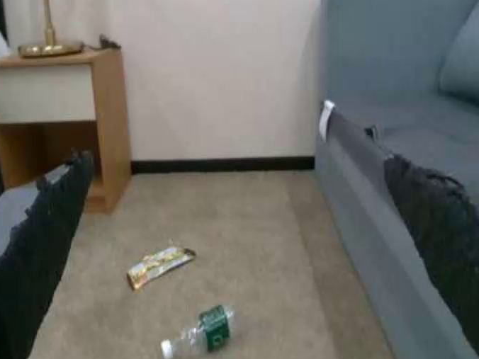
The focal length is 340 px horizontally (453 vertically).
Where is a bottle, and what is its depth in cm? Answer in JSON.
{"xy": [203, 338], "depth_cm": 74.7}
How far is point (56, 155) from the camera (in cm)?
154.6
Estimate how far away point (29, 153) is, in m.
1.402
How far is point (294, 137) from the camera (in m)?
1.499
